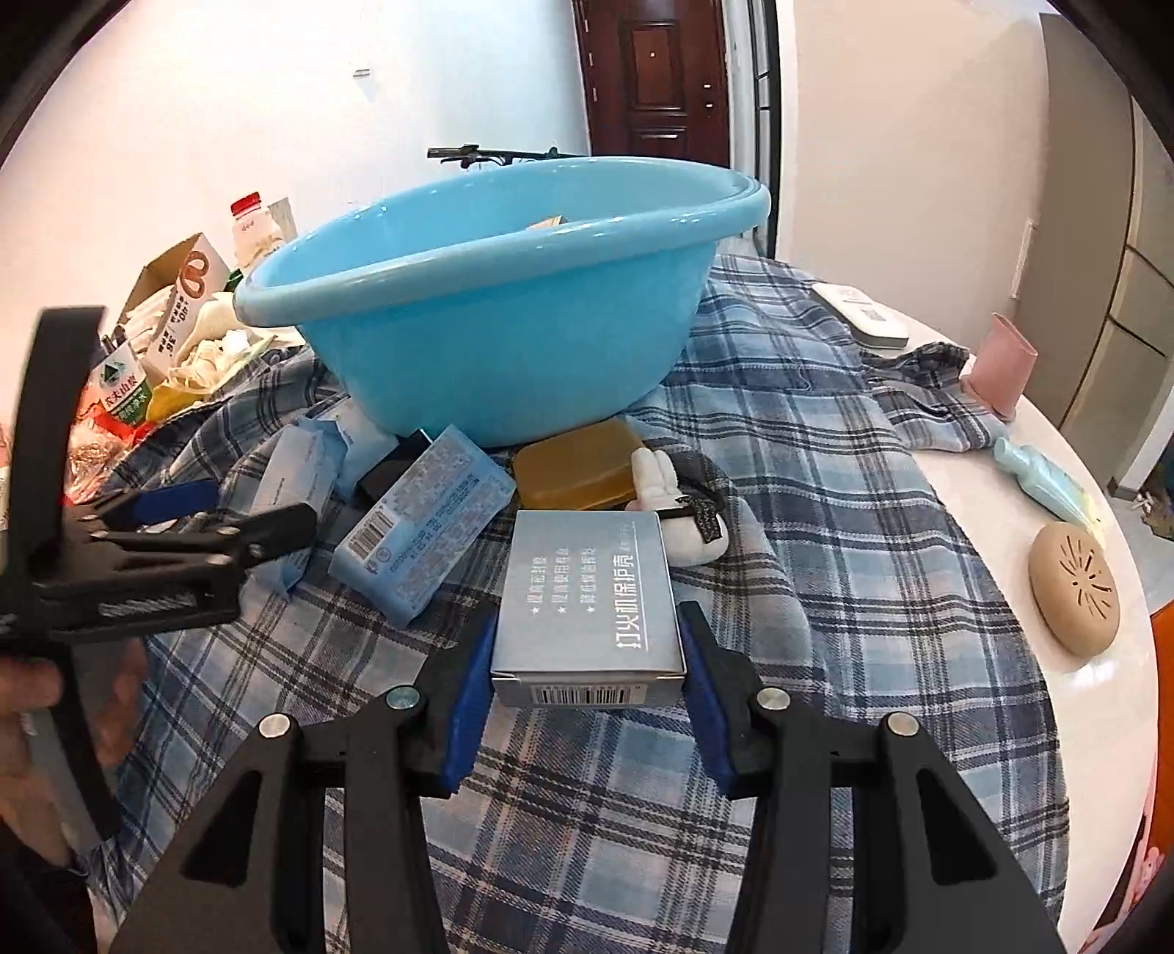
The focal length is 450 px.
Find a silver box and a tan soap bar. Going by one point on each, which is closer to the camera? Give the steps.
Silver box: pixel (587, 595), depth ≈ 11.6 cm
Tan soap bar: pixel (577, 466), depth ≈ 20.0 cm
Depths: 11.6 < 20.0
Closer to the camera: silver box
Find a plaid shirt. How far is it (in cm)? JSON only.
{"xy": [793, 456], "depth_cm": 21.2}
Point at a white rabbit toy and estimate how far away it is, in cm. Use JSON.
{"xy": [678, 505], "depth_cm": 17.6}
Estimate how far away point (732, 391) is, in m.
0.247
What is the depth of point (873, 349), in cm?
28.2
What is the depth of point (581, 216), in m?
0.313
